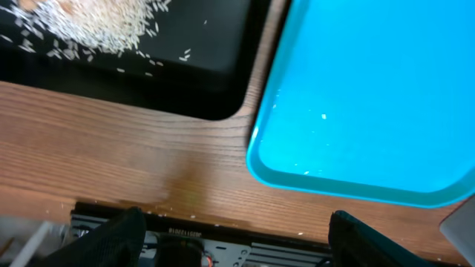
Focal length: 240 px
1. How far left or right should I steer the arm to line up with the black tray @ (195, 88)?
0.040 metres to the left
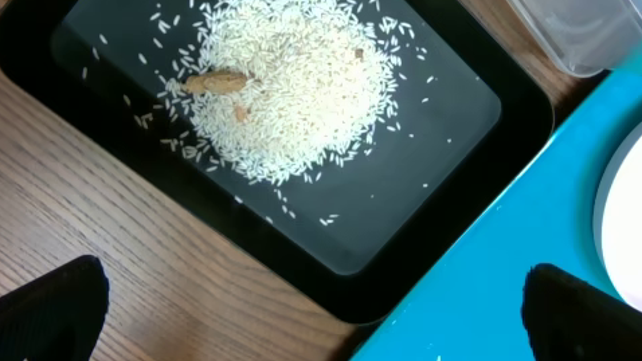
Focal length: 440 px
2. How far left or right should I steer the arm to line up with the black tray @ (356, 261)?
0.028 metres to the right
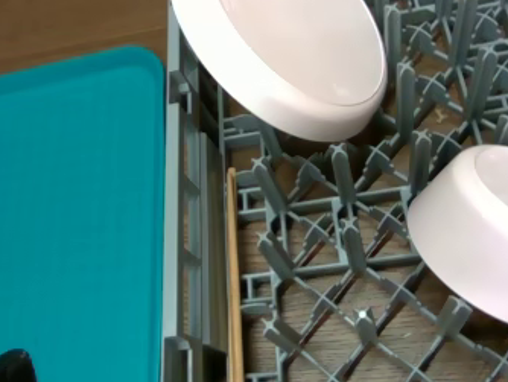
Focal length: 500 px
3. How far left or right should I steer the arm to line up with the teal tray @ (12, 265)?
0.234 metres to the left
